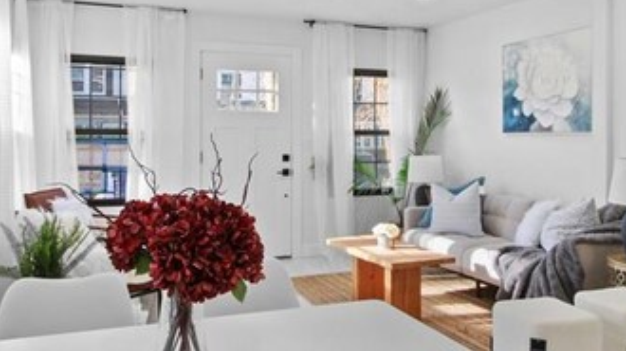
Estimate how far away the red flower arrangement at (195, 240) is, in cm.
118.0
